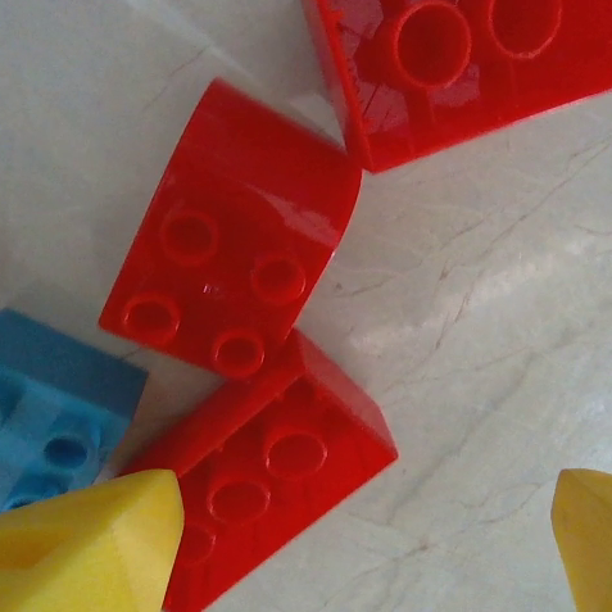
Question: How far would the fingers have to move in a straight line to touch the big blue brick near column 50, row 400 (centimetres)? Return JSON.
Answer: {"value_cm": 6.1}

